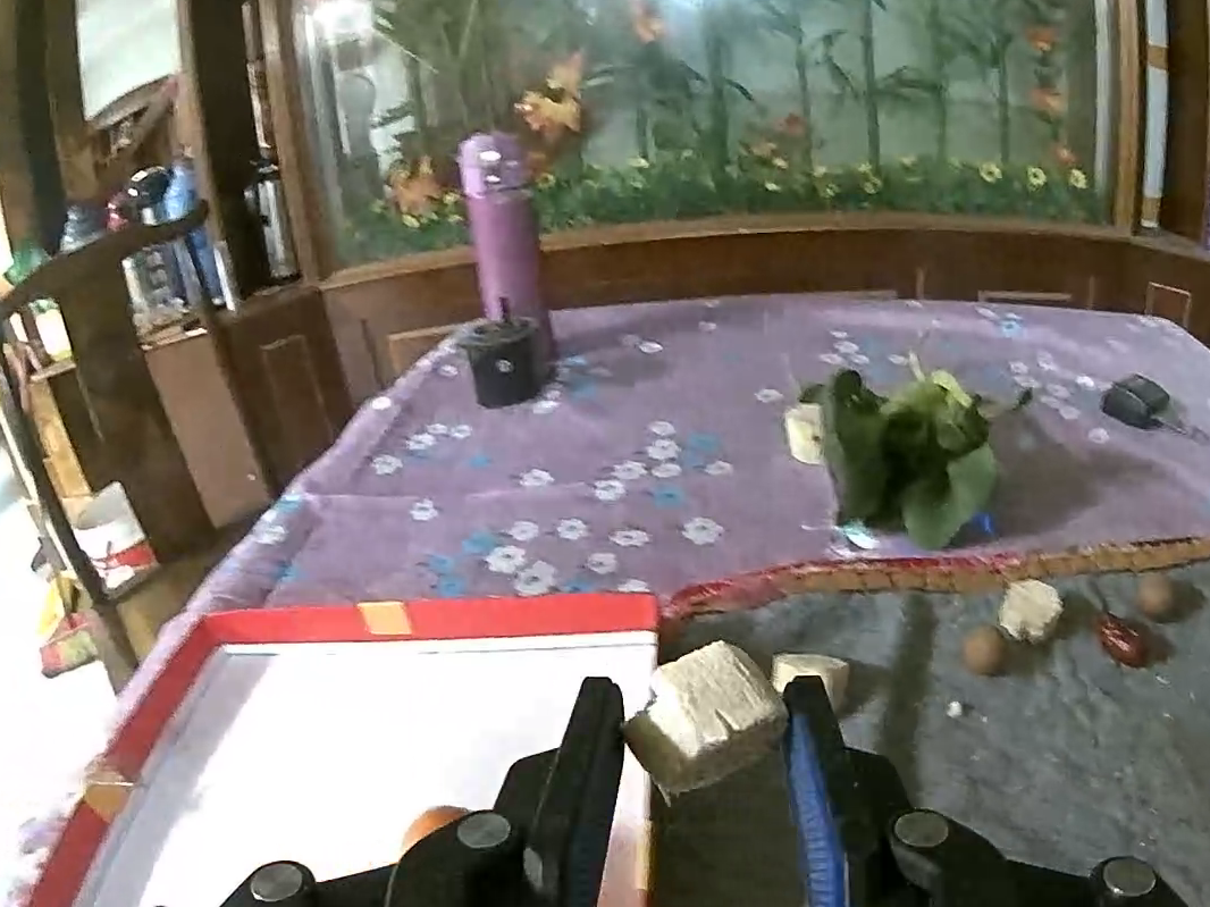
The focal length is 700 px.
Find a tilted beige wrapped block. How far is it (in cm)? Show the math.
Location: (707, 732)
Endpoints: (635, 753), (769, 681)
Size in the image = sqrt((769 - 635)**2 + (753 - 681)**2) = 152 px
Physical size ~ 2.5 cm
Depth = focal length * physical size / size in the image = 700 * 2.5 / 152 = 11.5 cm
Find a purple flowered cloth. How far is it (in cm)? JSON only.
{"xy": [565, 477], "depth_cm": 46.2}
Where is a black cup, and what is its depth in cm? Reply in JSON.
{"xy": [505, 363], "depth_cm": 55.6}
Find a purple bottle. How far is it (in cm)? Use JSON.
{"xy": [505, 227], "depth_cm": 57.3}
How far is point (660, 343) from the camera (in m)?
0.668
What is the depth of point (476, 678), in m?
0.300
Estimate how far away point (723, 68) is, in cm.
119.0
